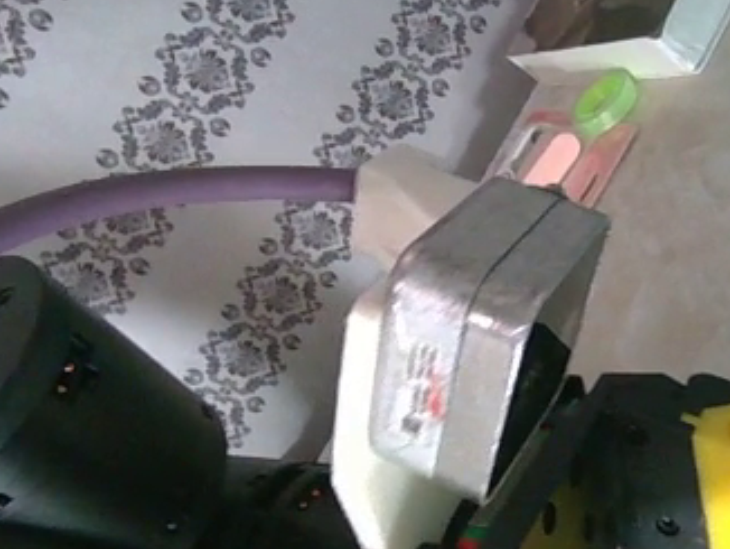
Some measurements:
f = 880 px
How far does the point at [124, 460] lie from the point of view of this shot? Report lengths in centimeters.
17.8 centimeters
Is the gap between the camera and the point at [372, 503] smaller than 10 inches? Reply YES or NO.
YES
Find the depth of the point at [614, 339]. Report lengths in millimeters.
454 millimeters
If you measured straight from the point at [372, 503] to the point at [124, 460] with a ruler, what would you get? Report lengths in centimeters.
5.1 centimeters
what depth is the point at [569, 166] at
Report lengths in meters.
0.558 meters
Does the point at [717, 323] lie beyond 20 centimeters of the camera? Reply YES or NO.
YES
